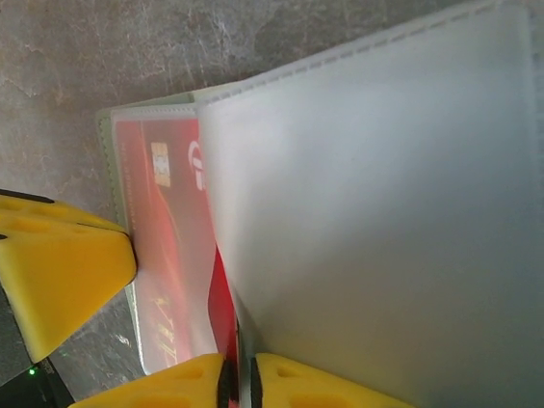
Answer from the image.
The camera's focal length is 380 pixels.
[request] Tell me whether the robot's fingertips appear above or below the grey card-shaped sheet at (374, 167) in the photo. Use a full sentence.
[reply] In the photo, the robot's fingertips are below the grey card-shaped sheet at (374, 167).
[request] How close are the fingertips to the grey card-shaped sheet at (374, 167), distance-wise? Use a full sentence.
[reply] The distance separating the grey card-shaped sheet from the fingertips is 5.9 cm.
